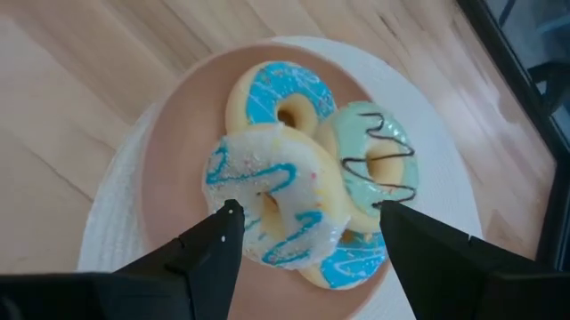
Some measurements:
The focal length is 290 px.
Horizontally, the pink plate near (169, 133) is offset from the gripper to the left.
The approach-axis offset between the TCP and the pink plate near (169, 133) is 62 millimetres.
